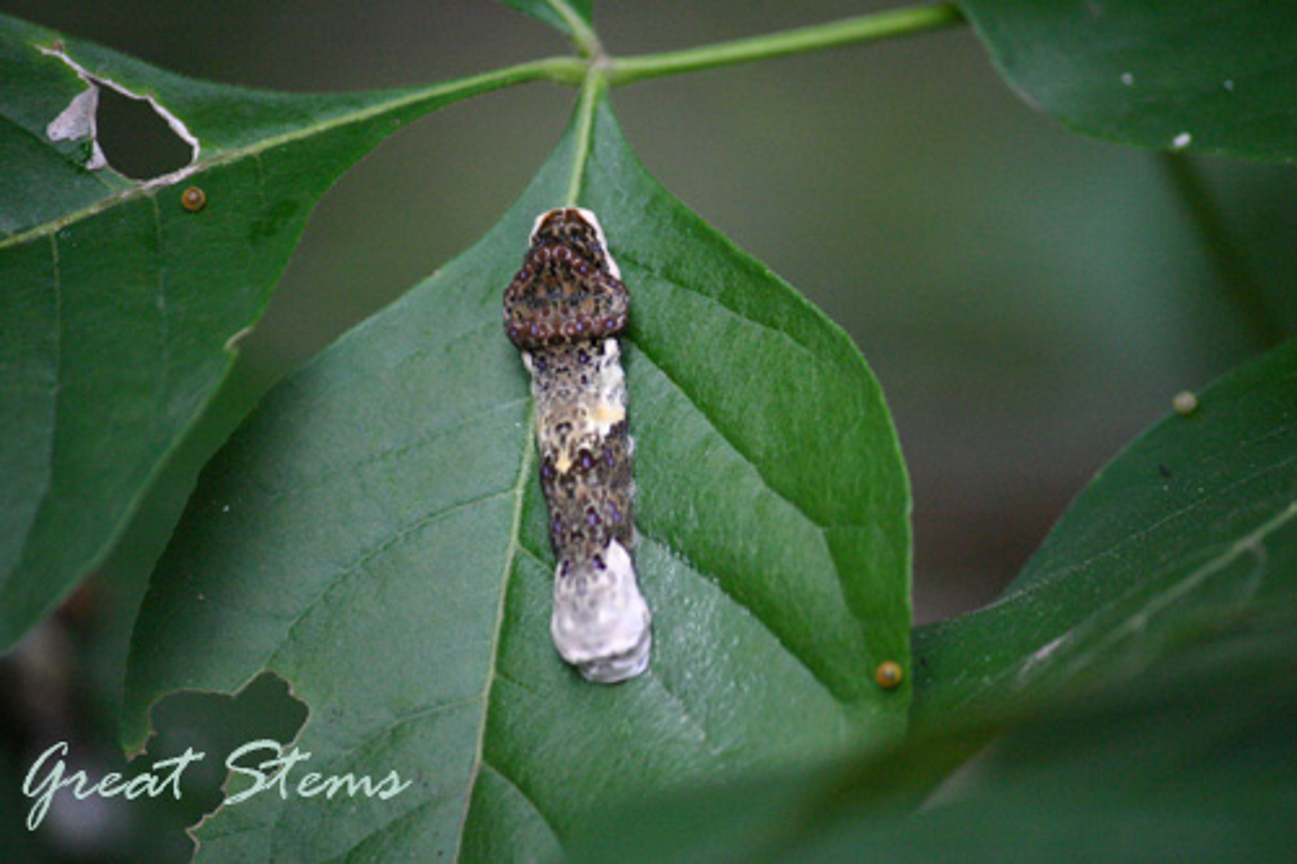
What's the z-distance of the large green leaf with caterpillar near (460,551) from the camera? Answer in cm.
Roughly 9.7 cm

